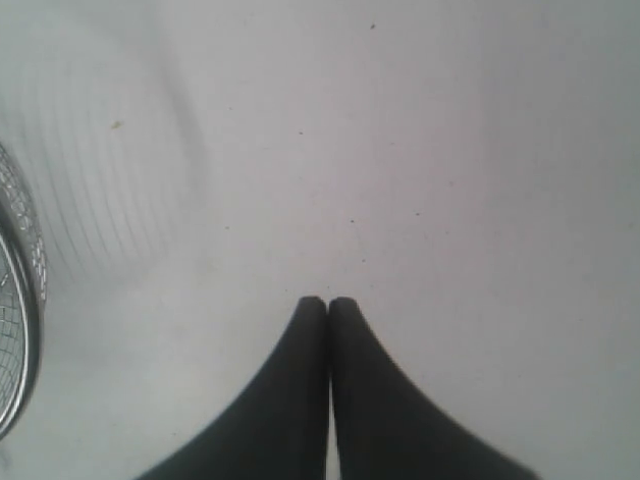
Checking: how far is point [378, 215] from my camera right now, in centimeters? around 20.4 centimeters
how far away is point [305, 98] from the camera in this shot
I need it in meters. around 0.186 meters
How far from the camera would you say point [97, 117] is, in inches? around 7.7 inches
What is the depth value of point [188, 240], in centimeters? around 21.7 centimeters
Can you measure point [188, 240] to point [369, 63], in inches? around 4.1 inches
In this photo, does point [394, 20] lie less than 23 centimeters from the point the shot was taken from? yes
